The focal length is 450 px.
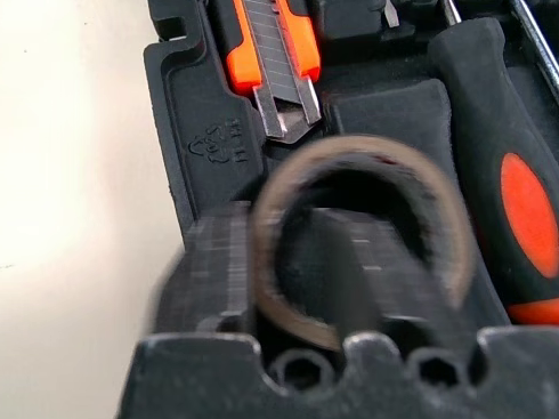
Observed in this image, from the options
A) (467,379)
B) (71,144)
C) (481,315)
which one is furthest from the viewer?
(71,144)

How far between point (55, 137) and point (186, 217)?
2.65 inches

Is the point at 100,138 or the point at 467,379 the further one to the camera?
the point at 100,138

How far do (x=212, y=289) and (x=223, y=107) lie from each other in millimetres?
73

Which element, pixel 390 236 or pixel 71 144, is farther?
pixel 71 144

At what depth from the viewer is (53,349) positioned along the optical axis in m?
0.13

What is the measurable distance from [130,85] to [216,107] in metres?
0.05

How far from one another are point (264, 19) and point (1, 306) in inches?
4.70

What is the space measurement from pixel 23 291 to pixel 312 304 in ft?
0.29

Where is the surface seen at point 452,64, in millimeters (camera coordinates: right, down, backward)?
(51, -43, -137)

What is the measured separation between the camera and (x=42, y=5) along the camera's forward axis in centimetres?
16.3

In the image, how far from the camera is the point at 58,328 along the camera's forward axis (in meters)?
0.13

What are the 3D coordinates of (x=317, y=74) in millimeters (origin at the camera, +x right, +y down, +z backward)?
(12, -41, -140)

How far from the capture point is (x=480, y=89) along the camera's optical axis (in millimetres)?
133

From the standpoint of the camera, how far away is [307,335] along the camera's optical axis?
0.10 m

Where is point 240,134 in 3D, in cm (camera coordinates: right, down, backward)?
(-1.1, -2.1, -12.7)

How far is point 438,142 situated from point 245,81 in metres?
0.06

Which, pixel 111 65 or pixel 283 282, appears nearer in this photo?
pixel 283 282

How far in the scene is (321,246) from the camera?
0.350 ft

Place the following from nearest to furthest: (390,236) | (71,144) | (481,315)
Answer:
(390,236) → (481,315) → (71,144)

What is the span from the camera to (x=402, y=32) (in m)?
0.15

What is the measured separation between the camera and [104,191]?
0.473 ft

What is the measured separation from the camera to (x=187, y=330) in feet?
0.21
